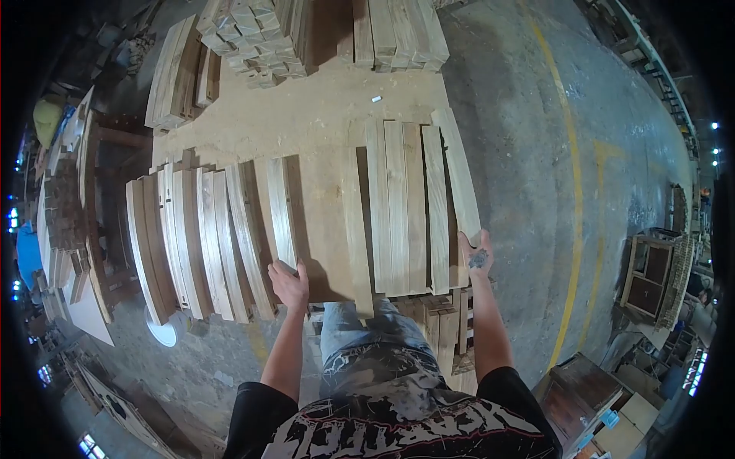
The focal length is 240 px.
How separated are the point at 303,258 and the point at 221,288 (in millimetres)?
276

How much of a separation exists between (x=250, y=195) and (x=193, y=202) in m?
0.190

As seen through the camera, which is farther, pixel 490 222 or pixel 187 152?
pixel 490 222

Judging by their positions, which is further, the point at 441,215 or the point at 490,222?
the point at 490,222

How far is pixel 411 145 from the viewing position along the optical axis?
55.9 centimetres

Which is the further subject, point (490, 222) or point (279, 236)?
point (490, 222)

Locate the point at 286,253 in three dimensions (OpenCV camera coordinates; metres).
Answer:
(-0.217, 0.053, 0.580)

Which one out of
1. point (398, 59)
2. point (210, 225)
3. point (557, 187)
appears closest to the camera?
point (398, 59)

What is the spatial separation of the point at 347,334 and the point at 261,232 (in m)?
0.390

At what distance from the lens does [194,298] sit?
53.4cm

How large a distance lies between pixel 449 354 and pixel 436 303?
0.954 ft

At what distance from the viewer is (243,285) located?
60.8cm

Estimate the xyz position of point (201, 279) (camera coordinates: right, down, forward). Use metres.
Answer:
(-0.511, 0.141, 0.566)

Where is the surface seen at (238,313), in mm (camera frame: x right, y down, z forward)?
(-396, 241, 594)

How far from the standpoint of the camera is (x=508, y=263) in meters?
1.346

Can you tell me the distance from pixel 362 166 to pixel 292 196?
8.06 inches

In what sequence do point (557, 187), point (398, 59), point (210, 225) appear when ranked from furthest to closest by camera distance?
point (557, 187)
point (210, 225)
point (398, 59)

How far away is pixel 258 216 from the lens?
604mm

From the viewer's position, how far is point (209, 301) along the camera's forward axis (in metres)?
0.579

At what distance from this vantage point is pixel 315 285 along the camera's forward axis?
2.123 feet

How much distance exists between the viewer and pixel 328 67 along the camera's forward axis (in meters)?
0.556

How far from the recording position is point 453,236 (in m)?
0.612

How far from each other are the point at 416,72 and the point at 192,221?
78.9cm
